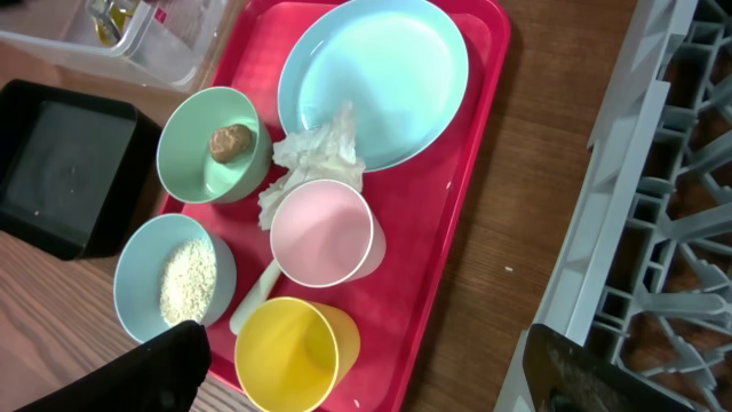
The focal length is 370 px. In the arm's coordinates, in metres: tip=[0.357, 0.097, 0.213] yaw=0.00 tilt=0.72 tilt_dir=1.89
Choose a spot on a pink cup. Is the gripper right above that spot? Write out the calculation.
Pink cup: at (326, 234)
Going straight down, the gripper lands at: (435, 312)
Gap right in the picture ≈ -0.066 m
Gap up in the picture ≈ 0.055 m
Picture right, in the arm's axes = (cos(yaw), sin(yaw)) = (cos(0.00), sin(0.00)) = (1.000, 0.000)
Picture up, in the arm's axes = (-sin(yaw), cos(yaw)) = (0.000, 1.000)
Move = gap right × picture right + gap up × picture up = -0.066 × (1.000, 0.000) + 0.055 × (0.000, 1.000) = (-0.066, 0.055) m
Target = tip + move = (0.357, 0.097) + (-0.066, 0.055) = (0.291, 0.152) m
Distance to move = √((-0.066)² + 0.055²) = 0.086 m
Lined up (within 0.02 m)? 0.086 ≥ 0.02, so no
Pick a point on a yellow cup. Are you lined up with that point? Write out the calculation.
Yellow cup: at (295, 348)
Going straight down, the gripper lands at: (435, 312)
Gap right in the picture ≈ -0.116 m
Gap up in the picture ≈ -0.030 m
Picture right, in the arm's axes = (cos(yaw), sin(yaw)) = (cos(0.00), sin(0.00)) = (1.000, 0.000)
Picture up, in the arm's axes = (-sin(yaw), cos(yaw)) = (0.000, 1.000)
Move = gap right × picture right + gap up × picture up = -0.116 × (1.000, 0.000) + (-0.030) × (0.000, 1.000) = (-0.116, -0.030) m
Target = tip + move = (0.357, 0.097) + (-0.116, -0.030) = (0.241, 0.067) m
Distance to move = √((-0.116)² + (-0.030)²) = 0.120 m
Lined up (within 0.02 m)? 0.120 ≥ 0.02, so no
